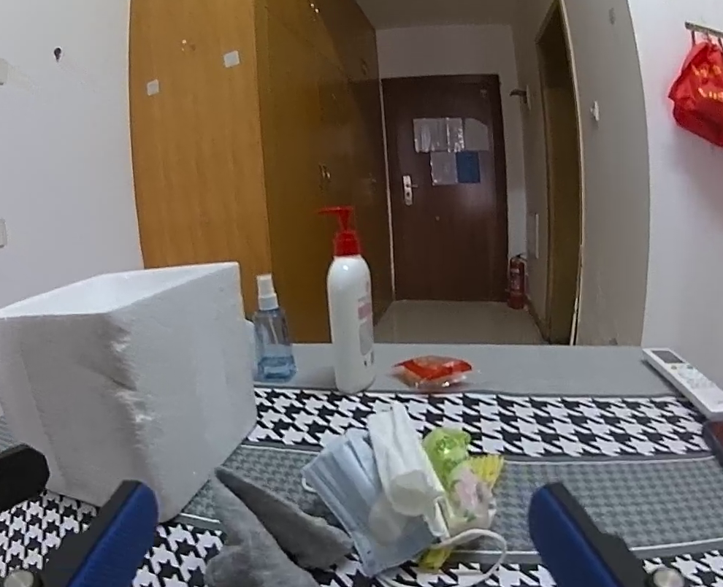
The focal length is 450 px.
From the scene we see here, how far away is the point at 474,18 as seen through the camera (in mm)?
3348

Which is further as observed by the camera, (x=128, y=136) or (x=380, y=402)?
(x=128, y=136)

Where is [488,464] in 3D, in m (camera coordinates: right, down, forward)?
(0.094, 0.123, 0.301)

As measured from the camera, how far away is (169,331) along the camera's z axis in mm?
289

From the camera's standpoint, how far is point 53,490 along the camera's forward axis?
0.294 m

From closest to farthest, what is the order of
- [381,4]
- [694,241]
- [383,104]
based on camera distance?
1. [694,241]
2. [381,4]
3. [383,104]

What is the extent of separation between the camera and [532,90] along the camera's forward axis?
2919 millimetres

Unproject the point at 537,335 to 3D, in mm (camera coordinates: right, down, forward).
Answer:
(1251, 270, 2996)

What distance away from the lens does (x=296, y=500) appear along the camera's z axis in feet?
0.994

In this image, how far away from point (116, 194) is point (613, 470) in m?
1.786

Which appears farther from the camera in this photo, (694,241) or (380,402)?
(694,241)

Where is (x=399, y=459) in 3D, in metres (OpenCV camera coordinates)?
(0.021, 0.088, 0.227)

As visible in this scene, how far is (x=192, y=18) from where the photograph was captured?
1.440 meters

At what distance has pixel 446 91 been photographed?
366.0 centimetres

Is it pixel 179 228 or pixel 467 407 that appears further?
pixel 179 228

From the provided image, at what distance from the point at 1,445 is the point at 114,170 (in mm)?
1430

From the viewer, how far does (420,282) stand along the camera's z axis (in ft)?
13.382

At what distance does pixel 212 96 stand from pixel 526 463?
5.324ft

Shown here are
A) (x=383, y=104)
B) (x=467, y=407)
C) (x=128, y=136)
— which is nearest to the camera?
(x=467, y=407)

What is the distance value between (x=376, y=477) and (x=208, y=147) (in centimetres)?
156.5

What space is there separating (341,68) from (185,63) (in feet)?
4.205

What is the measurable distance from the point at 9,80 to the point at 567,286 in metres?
3.039

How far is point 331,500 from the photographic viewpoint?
266 millimetres
